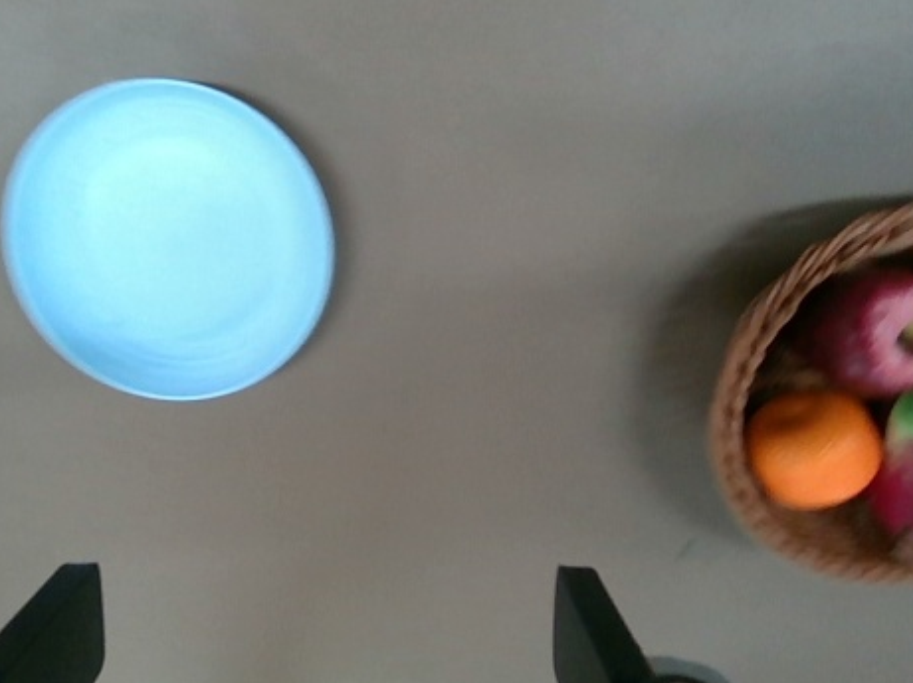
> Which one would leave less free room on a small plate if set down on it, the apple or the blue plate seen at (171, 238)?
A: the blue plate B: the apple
A
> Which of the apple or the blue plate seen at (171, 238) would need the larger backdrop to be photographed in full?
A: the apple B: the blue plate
B
